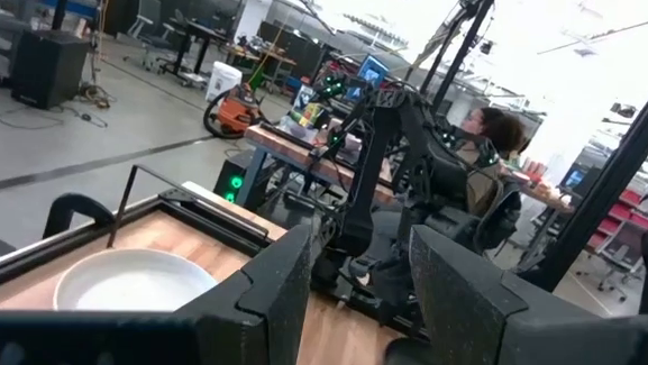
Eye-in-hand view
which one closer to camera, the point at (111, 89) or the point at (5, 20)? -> The point at (5, 20).
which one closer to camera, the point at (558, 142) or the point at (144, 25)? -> The point at (558, 142).
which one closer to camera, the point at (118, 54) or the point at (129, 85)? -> The point at (129, 85).
